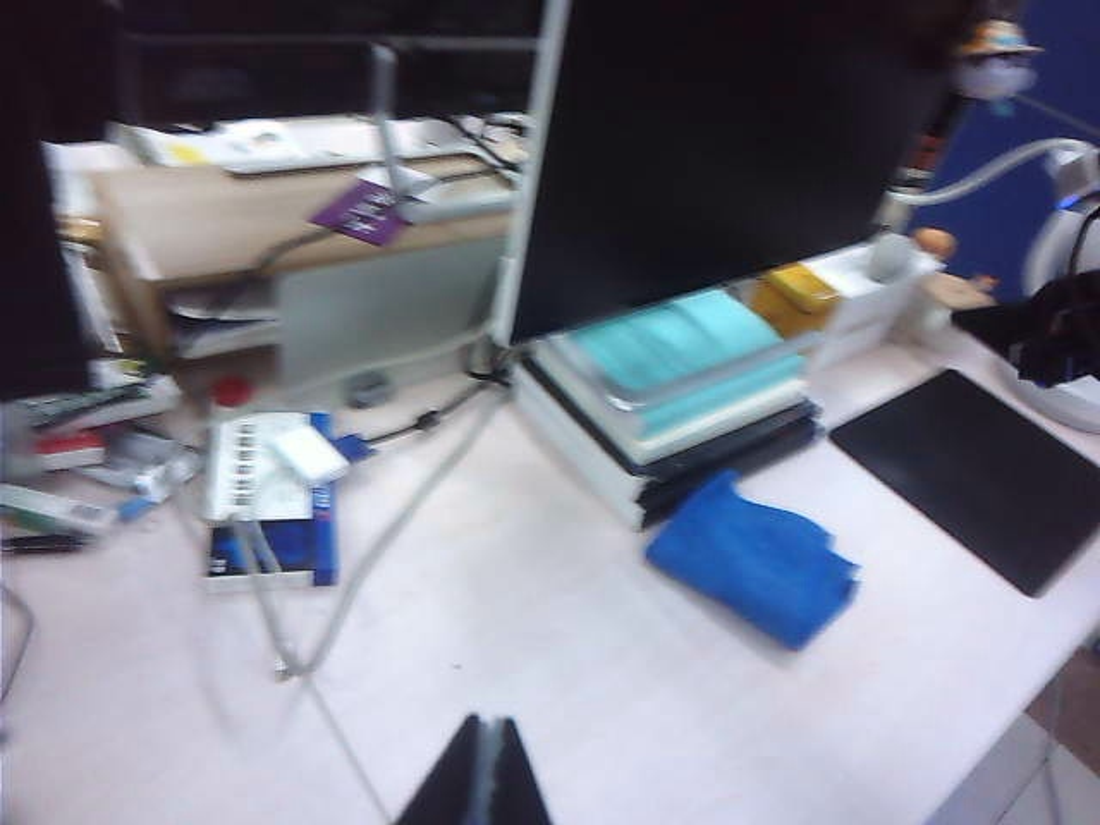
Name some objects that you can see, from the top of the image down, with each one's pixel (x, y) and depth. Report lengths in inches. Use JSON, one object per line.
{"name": "black computer monitor", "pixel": [193, 62], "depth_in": 27.0}
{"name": "black computer monitor", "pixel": [683, 145], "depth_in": 23.8}
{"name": "purple card", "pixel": [366, 212], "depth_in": 32.9}
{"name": "yellow box", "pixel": [791, 299], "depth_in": 36.7}
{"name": "blue cloth", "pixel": [681, 337], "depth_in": 33.5}
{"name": "book", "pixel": [788, 392], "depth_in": 34.3}
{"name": "white power adapter", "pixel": [303, 449], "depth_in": 27.4}
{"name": "black mouse pad", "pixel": [1006, 488], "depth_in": 36.6}
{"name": "black pen", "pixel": [48, 542], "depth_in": 24.0}
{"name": "book", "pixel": [306, 554], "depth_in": 24.9}
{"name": "blue cloth", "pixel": [776, 568], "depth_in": 29.1}

